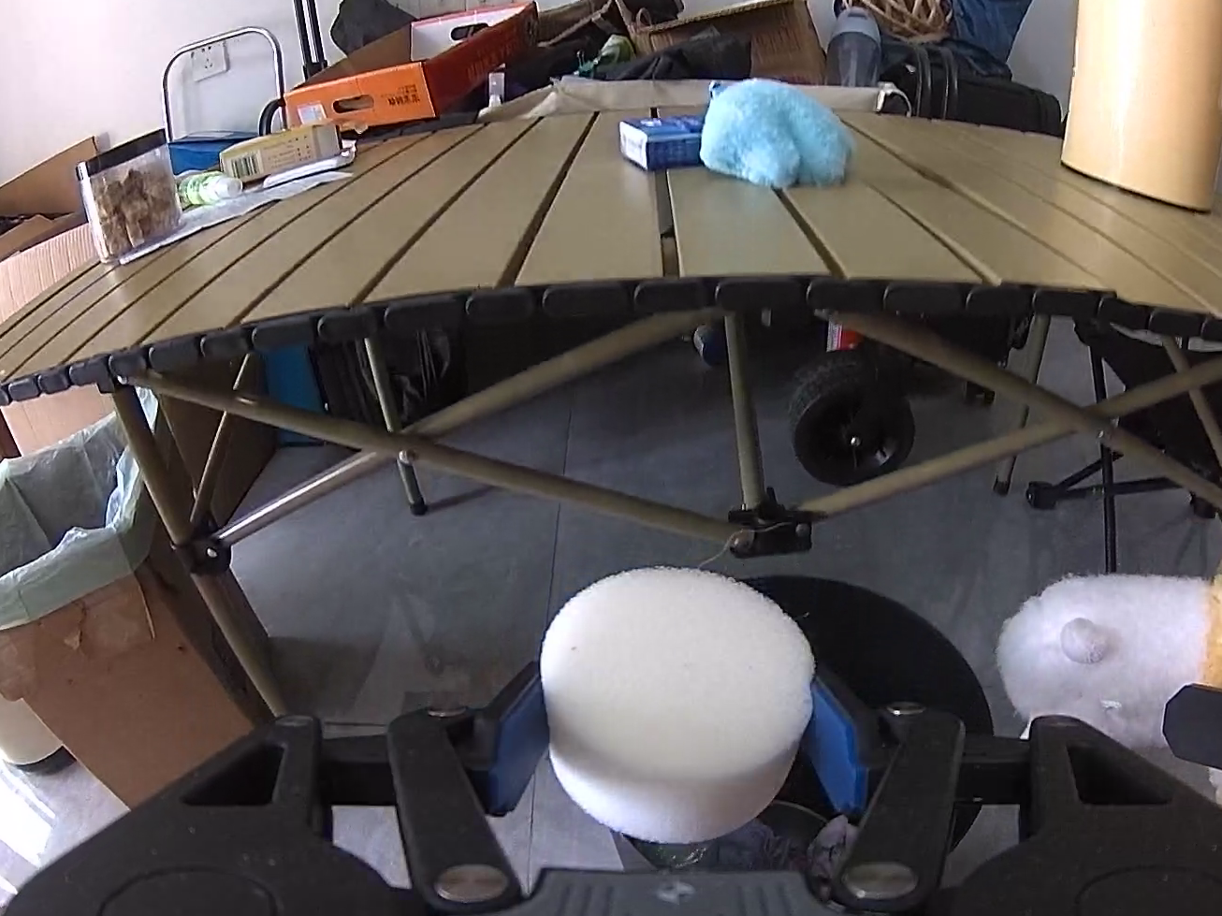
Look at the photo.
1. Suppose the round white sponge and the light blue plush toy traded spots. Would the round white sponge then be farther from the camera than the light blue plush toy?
Yes
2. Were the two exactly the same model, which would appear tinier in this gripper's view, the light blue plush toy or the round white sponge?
The light blue plush toy
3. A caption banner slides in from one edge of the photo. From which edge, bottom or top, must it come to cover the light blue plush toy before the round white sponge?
Top
